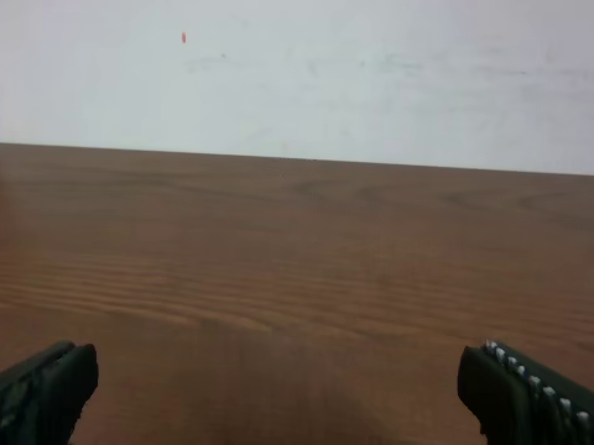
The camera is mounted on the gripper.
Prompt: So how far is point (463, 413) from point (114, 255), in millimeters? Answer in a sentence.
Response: Point (463, 413) and point (114, 255) sit about 328mm from each other.

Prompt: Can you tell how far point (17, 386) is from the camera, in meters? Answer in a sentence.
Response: Seen from the camera, point (17, 386) lies at a depth of 0.070m.

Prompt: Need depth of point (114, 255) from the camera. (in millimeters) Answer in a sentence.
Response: Point (114, 255) lies at roughly 390mm from the camera.

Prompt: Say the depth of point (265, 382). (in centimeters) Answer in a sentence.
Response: The depth of point (265, 382) is 27.7cm.

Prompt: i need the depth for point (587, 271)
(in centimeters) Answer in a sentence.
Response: Looking through the camera, point (587, 271) is about 40.0cm away.

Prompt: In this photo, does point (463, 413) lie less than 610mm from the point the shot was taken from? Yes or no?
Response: Yes

